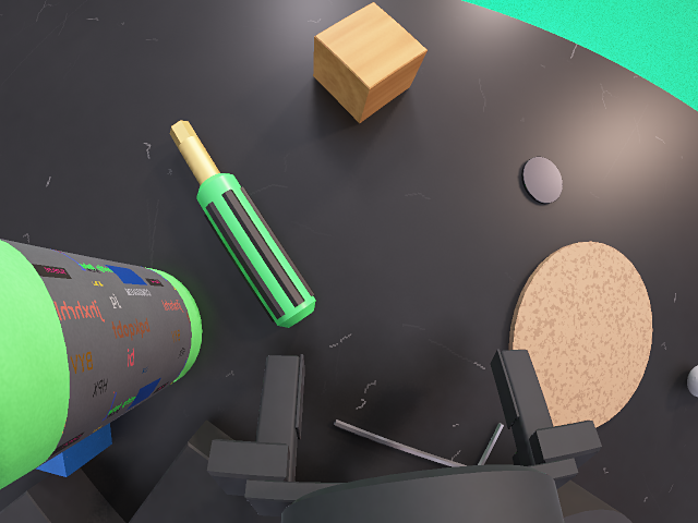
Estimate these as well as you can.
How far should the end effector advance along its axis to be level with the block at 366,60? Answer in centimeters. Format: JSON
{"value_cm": 7.4}
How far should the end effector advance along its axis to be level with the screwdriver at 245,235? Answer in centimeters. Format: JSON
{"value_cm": 3.4}
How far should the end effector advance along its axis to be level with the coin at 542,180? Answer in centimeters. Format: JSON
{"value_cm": 7.5}
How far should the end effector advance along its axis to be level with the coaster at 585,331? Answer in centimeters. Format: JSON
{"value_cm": 2.2}
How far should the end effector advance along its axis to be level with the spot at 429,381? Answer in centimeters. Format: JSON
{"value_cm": 0.9}
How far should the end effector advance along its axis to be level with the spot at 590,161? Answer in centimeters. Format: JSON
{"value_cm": 8.8}
